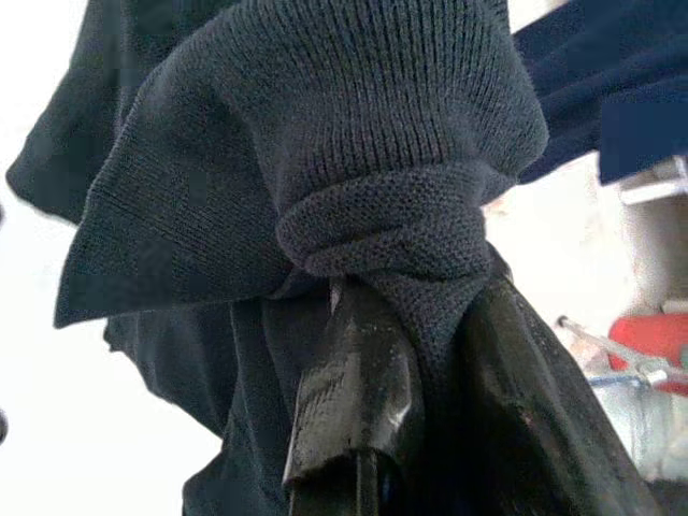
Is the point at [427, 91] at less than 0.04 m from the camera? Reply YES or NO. NO.
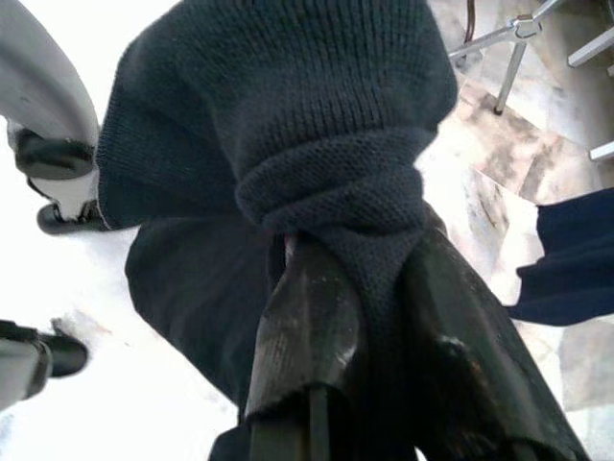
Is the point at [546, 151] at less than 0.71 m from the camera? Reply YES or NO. NO.
